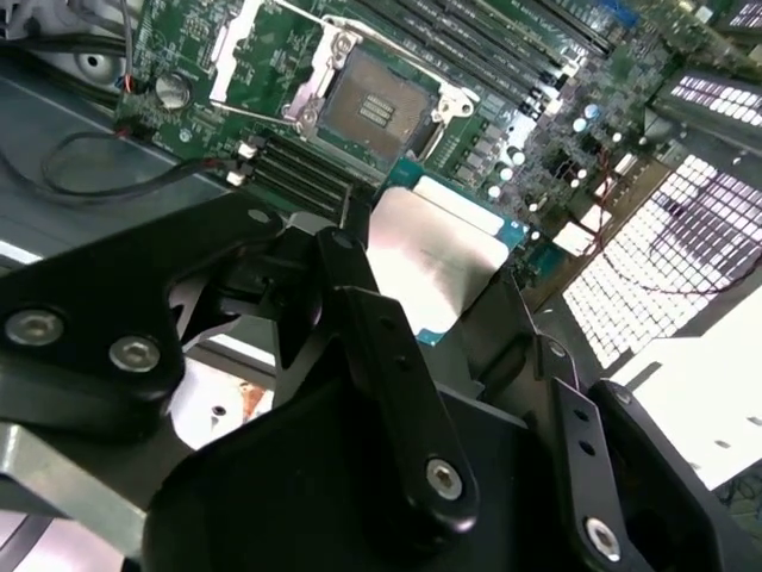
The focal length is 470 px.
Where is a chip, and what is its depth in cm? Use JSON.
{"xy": [376, 110], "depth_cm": 28.8}
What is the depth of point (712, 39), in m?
0.21
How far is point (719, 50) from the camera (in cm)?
21.6
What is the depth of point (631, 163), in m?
0.29
